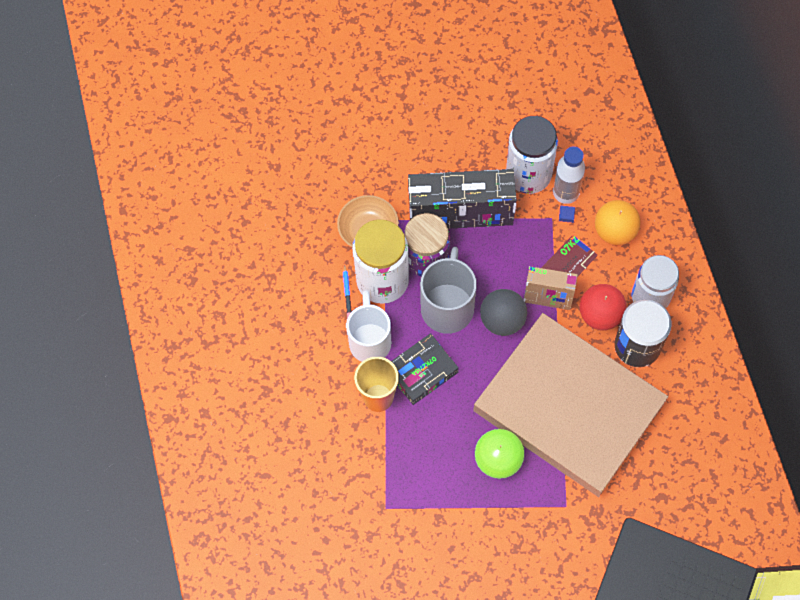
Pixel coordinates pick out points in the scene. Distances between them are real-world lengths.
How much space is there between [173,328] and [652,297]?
29.81 inches

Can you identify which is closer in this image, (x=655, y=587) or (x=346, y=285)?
(x=655, y=587)

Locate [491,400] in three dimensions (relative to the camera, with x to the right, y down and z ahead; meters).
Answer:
(0.140, 0.154, 2.215)

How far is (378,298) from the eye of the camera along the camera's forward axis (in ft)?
7.513

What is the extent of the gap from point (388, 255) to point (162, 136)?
50.6 cm

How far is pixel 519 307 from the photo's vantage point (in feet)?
7.343

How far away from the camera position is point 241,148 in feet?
7.955

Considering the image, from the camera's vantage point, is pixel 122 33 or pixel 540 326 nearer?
pixel 540 326

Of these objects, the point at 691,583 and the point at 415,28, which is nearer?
the point at 691,583

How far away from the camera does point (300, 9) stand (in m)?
2.523

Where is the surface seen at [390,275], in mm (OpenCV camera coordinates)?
(-15, -37, 2208)

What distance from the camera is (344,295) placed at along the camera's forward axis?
91.48 inches

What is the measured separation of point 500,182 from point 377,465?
0.485 meters

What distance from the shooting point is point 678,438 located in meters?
2.226

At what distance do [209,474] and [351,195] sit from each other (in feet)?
1.699

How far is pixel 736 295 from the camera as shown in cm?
275.6

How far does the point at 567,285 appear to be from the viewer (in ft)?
7.314
